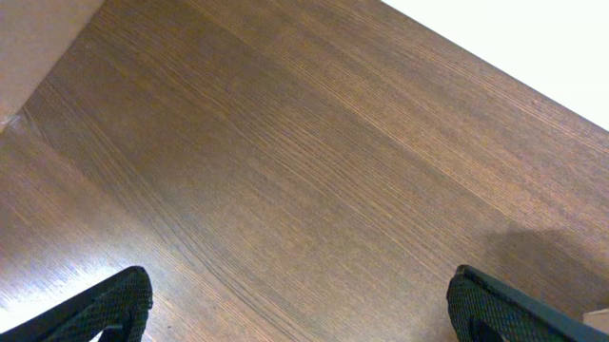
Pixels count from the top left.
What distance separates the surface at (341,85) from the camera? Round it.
0.40 metres.
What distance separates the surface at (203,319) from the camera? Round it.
0.37 metres.
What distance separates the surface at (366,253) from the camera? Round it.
0.37 metres.
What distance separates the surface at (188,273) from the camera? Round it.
0.38 metres.
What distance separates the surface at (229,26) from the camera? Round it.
0.43 metres.
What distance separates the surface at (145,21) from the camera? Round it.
0.44 metres.
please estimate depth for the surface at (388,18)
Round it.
0.41 metres.
